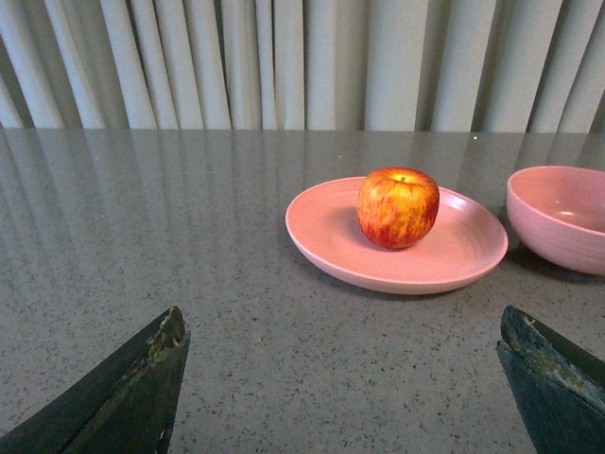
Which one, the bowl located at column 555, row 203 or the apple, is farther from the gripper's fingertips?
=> the bowl
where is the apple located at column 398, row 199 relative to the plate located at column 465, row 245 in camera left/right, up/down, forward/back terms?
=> 7.0 centimeters to the left; 3.8 centimeters up; 3.8 centimeters back
